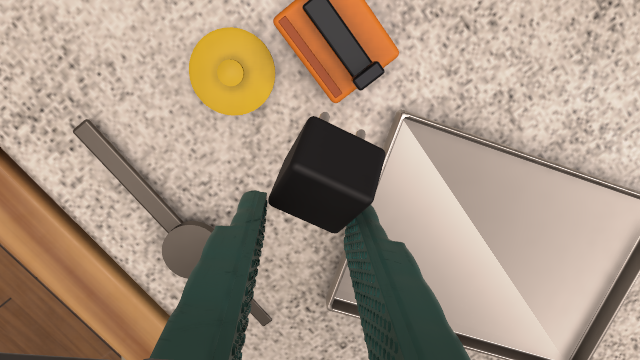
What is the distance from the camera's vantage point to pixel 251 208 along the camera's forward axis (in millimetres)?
178

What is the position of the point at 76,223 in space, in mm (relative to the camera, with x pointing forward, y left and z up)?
(532, 299, -53)

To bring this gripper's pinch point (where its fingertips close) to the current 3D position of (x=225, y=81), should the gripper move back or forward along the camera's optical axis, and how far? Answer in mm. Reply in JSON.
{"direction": "forward", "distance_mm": 257}

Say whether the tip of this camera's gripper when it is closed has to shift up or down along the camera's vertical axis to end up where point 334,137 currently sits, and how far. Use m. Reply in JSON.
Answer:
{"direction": "up", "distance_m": 0.036}

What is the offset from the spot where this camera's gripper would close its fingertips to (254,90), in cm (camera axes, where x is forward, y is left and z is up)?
(27.1, 6.6, 11.8)

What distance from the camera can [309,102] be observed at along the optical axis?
1.617 feet

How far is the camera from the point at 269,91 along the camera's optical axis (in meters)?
0.48

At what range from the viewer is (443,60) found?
0.48 metres

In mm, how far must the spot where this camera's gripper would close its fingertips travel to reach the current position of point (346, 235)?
21

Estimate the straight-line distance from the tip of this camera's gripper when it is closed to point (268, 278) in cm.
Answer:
36.4

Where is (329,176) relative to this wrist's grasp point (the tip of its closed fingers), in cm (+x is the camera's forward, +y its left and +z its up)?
(-4.3, -1.0, 2.0)

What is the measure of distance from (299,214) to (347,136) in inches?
1.64

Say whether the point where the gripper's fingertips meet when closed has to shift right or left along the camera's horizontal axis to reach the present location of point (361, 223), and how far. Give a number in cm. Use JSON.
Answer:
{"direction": "right", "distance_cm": 2.4}

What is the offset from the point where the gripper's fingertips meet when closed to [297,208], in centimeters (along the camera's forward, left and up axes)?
(-2.0, 0.3, 0.7)

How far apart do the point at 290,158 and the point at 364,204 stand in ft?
0.11

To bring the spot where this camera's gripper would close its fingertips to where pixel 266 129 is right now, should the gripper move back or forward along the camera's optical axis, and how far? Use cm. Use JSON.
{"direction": "forward", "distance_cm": 29.2}

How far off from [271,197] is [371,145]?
48mm

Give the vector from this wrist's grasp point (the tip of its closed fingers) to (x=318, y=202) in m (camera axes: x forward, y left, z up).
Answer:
(-0.030, -0.006, 0.010)

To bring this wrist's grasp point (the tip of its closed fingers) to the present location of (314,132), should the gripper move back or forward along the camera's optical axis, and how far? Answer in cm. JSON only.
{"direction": "back", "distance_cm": 3.6}

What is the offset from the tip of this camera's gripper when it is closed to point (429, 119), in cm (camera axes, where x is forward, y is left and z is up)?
(27.5, -12.8, 8.6)
